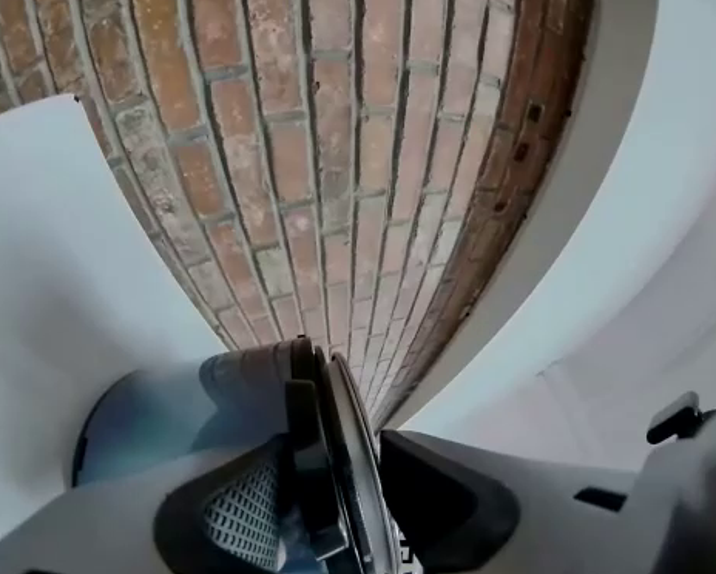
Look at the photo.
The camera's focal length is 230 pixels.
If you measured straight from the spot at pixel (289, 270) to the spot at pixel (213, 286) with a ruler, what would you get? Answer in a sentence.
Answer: That's roughly 13.8cm.
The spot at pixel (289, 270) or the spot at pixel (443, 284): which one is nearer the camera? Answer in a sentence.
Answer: The nearer one is the spot at pixel (289, 270).
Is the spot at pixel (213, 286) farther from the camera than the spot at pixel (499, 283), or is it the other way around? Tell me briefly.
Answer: The spot at pixel (499, 283), by depth.
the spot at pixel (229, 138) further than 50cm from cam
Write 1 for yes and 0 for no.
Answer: 0
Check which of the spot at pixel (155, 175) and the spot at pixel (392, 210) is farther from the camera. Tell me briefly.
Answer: The spot at pixel (392, 210).
